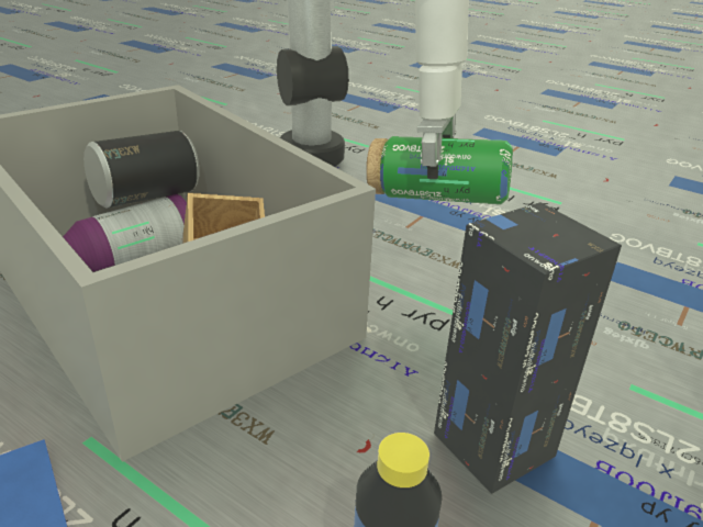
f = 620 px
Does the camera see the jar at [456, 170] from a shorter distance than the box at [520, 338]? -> no
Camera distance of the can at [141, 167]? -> 26.8 inches or so.
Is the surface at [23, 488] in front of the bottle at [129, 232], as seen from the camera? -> yes
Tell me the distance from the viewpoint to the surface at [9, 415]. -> Depth: 21.0 inches.
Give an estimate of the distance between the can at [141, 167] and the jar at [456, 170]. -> Roughly 13.5 inches.
